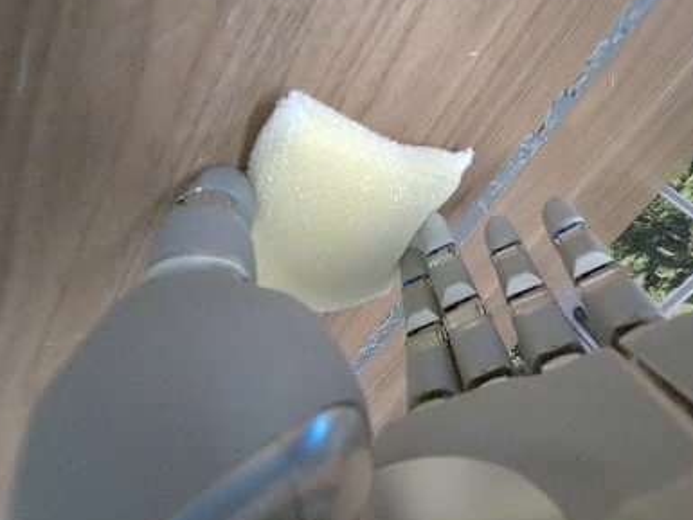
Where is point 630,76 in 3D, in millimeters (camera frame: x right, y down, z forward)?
(169, -101, 214)

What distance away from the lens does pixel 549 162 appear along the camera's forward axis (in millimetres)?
232

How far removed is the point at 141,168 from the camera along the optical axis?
0.133 metres

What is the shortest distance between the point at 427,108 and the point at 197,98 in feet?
0.280

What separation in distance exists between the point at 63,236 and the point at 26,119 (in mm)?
34

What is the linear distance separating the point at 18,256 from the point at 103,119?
0.152 feet

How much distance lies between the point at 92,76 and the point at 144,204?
0.037 m

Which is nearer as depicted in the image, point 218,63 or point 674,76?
point 218,63

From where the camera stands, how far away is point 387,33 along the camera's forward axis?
0.448 feet

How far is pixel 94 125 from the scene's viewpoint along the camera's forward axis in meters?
0.121

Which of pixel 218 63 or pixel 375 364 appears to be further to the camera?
pixel 375 364

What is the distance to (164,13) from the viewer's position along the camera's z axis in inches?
4.36

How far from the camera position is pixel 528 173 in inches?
8.98

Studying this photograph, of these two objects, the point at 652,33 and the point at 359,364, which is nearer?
the point at 652,33

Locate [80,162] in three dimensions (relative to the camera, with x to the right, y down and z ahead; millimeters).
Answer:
(-69, -24, 125)

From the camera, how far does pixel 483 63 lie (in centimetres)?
16.2

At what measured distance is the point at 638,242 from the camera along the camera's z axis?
370 millimetres
